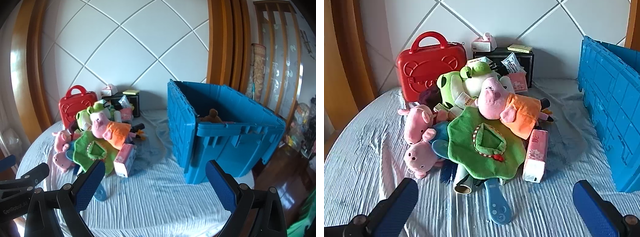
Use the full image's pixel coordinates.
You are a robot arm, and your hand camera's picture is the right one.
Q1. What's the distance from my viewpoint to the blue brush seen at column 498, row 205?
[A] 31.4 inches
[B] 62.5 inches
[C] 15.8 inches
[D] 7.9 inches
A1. [C]

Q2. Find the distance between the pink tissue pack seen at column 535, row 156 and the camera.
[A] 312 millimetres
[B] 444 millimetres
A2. [B]

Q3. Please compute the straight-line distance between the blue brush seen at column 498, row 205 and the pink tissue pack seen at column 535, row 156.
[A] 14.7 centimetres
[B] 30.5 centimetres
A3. [A]

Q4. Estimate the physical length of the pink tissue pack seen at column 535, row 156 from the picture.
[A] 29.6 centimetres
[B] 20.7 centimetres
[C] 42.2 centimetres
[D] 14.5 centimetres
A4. [D]

